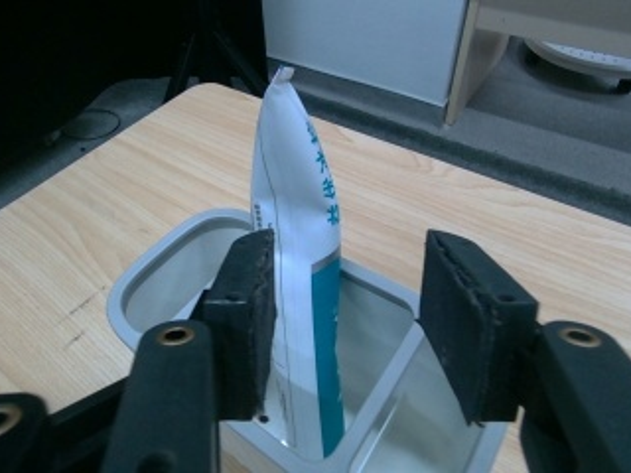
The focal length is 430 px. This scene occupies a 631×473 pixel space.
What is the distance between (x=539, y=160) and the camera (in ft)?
4.223

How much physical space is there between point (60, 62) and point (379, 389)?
1.515 meters

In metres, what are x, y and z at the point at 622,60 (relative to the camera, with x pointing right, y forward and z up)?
(1.045, 1.454, 0.601)

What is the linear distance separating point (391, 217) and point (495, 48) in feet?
4.836

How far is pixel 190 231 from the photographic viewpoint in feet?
0.643

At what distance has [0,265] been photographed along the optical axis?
0.334m

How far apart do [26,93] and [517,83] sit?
1.643 m

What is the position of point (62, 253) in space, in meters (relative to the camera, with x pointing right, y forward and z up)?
(-0.203, 0.340, -0.013)

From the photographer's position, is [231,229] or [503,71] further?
[503,71]

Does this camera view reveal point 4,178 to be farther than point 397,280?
Yes

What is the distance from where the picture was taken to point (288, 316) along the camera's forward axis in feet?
0.569

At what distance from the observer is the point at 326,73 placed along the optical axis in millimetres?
1599

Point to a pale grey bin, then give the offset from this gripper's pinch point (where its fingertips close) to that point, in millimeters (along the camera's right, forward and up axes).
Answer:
(140, 274), offset (-83, 70, -10)

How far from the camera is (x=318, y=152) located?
149mm

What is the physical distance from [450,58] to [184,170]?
1131 millimetres

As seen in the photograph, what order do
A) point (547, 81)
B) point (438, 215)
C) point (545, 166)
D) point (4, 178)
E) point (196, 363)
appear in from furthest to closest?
point (547, 81) > point (4, 178) > point (545, 166) > point (438, 215) > point (196, 363)

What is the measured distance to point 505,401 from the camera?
73mm

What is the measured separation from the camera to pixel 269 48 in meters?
1.667
